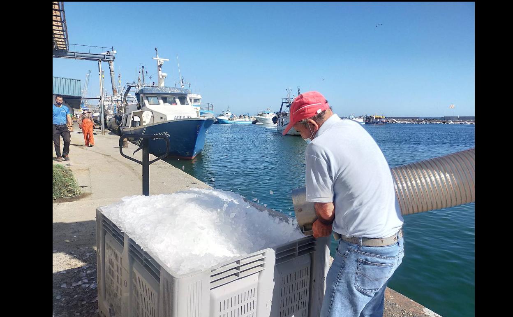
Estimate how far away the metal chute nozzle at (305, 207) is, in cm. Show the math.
Edge pixels: (299, 187), (309, 235)
Actual size ≈ 28.8 cm
Size in the image = √((309 − 299)² + (235 − 187)²) = 49 px
Focal length ≈ 340 px
Distance from the camera = focal length × actual size ÷ size in the image = 340 × 28.8 ÷ 49 = 199.8 cm
